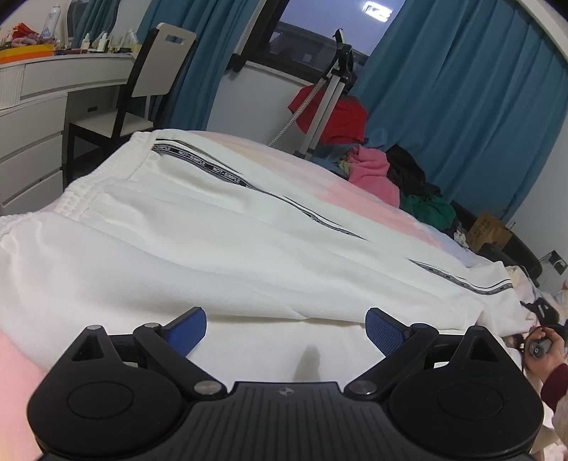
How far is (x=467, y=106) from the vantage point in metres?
1.285

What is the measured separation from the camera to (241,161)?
15.22 inches

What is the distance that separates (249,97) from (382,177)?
993 mm

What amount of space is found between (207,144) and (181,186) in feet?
0.300

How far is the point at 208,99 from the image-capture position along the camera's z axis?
1466mm

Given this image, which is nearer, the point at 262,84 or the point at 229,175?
the point at 229,175

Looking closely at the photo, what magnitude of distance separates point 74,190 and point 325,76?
1.142m

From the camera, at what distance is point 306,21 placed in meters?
1.309

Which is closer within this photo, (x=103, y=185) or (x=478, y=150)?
(x=103, y=185)

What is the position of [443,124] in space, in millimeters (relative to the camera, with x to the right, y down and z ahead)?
(1048, -754, 1372)

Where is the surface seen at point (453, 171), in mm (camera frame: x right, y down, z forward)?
(1177, -473, 1510)

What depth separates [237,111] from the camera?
5.234ft

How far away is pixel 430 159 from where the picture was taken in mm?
1510

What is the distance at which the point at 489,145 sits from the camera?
52.82 inches

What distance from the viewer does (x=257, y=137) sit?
166.5 centimetres

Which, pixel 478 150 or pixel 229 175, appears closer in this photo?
pixel 229 175

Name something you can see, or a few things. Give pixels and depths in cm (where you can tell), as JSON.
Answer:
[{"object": "white drawer desk", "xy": [39, 117]}, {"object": "chair", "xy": [142, 89], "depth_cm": 90.8}, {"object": "pastel bed sheet", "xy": [355, 184]}, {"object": "steamer stand", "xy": [330, 92], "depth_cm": 103.3}, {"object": "cardboard box", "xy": [488, 231], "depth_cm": 135.5}]

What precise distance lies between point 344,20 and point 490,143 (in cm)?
131.5
